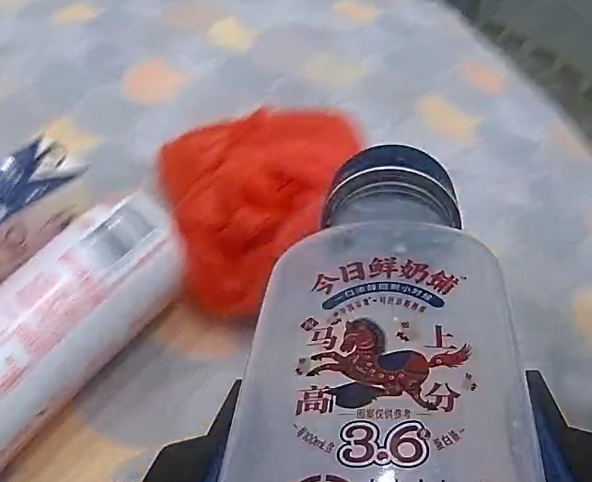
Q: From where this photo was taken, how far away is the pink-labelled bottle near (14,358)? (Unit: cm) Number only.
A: 16.7
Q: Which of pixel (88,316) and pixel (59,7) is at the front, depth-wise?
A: pixel (88,316)
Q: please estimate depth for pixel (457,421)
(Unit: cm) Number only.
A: 8.2
